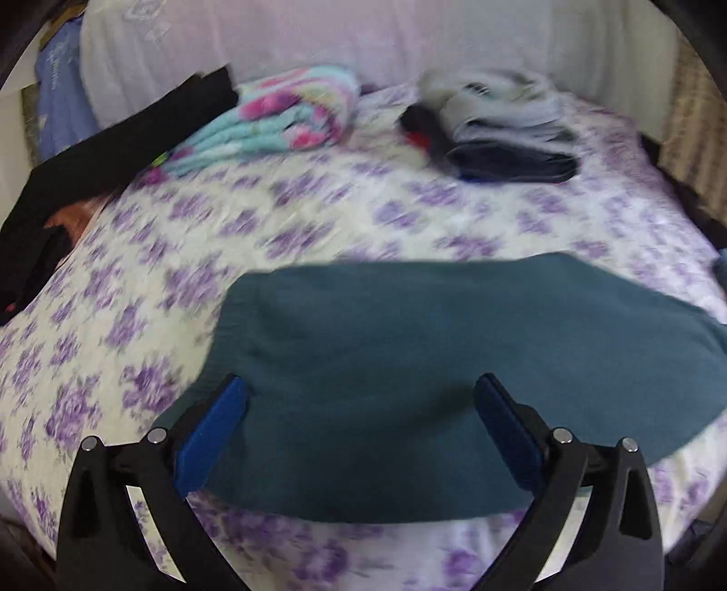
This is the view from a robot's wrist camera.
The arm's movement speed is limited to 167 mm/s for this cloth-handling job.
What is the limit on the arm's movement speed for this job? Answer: The arm's movement speed is limited to 167 mm/s.
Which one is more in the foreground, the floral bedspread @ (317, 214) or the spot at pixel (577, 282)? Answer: the spot at pixel (577, 282)
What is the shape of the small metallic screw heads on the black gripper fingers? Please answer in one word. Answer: Round
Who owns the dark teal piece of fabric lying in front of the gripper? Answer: The photo does not show who owns the fabric, so I cannot tell.
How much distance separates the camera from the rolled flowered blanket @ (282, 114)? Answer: 352 mm
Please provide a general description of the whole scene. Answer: A dark teal cloth item lies on a bed covered with a white and purple floral spread, with two black gripper fingers bearing blue pads in the foreground. Towards the back are a rolled, multicoloured blanket and a stack of folded grey and dark fabric. A pale cloth hangs or stands behind the bed.
